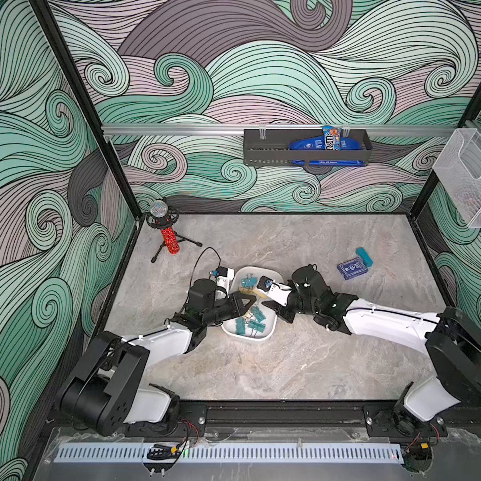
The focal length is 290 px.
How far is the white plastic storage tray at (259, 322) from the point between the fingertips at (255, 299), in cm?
10.0
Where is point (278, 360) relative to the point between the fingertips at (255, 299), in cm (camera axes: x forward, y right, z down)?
-1.6, 6.7, 17.6
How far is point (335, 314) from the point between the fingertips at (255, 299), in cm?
30.1
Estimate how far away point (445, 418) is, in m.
0.742
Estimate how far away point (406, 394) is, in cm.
66.3
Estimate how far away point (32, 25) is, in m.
0.717
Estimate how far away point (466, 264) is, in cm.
97.0
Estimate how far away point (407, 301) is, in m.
0.977
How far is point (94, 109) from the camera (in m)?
0.924
